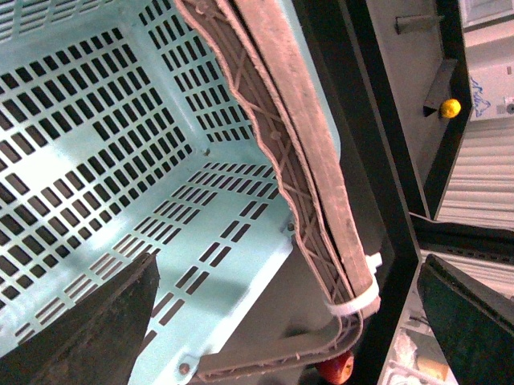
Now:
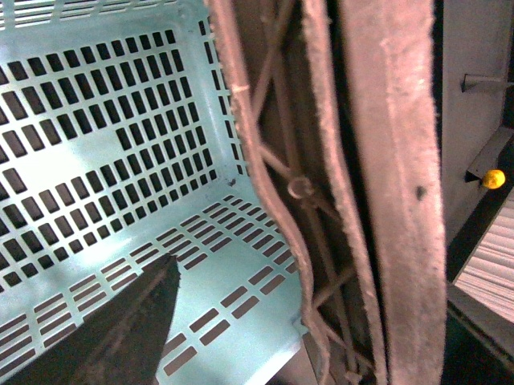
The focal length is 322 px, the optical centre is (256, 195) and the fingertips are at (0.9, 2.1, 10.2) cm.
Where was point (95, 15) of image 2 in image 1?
[49, 25]
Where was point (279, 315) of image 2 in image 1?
[269, 229]
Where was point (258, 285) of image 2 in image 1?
[247, 216]
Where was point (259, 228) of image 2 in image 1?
[238, 178]
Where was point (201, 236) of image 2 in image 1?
[192, 198]
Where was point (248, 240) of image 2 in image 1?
[232, 188]
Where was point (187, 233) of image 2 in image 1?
[179, 199]
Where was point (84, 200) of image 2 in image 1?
[81, 190]
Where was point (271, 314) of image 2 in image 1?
[262, 230]
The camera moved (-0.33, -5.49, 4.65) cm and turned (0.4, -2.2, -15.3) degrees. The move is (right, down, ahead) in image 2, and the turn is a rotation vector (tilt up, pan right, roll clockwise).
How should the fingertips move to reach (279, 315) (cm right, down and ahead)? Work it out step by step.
In image 1: (269, 229)
Lens distortion: small
Without the rotation = (269, 229) rotated by (-0.4, 2.2, 15.3) degrees = (272, 235)
Shift in y = 235 - 315 = -80 px
Pixels from centre = 235 - 195 = 40 px
Depth = (focal length * move down - pixels from centre * move ahead) / shift = (322 * (-5.49) - 40 * 4.65) / (-80) = (-1767.78 - 186) / (-80) = -1953.78 / (-80) = 24.4 cm
Right of the camera = (x - centre x) * depth / focal length = (279 - 256) * 24.4 / 322 = 1.7 cm
Down from the camera = (y - centre y) * depth / focal length = (315 - 195) * 24.4 / 322 = 9.1 cm
From the fingertips = (right, down, depth) - fingertips = (1.7, 9.1, 24.4) - (0.9, 2.1, 10.2) = (0.8, 7.0, 14.2) cm
If I closed now, would that point be between the fingertips? no
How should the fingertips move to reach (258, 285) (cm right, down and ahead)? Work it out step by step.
In image 1: (247, 216)
Lens distortion: small
Without the rotation = (247, 216) rotated by (-0.4, 2.2, 15.3) degrees = (254, 217)
Shift in y = 217 - 285 = -68 px
Pixels from centre = 217 - 195 = 22 px
Depth = (focal length * move down - pixels from centre * move ahead) / shift = (322 * (-5.49) - 22 * 4.65) / (-68) = (-1767.78 - 102.3) / (-68) = -1870.08 / (-68) = 27.5 cm
Right of the camera = (x - centre x) * depth / focal length = (258 - 256) * 27.5 / 322 = 0.2 cm
Down from the camera = (y - centre y) * depth / focal length = (285 - 195) * 27.5 / 322 = 7.7 cm
From the fingertips = (right, down, depth) - fingertips = (0.2, 7.7, 27.5) - (0.9, 2.1, 10.2) = (-0.7, 5.6, 17.3) cm
If I closed now, would that point be between the fingertips? no
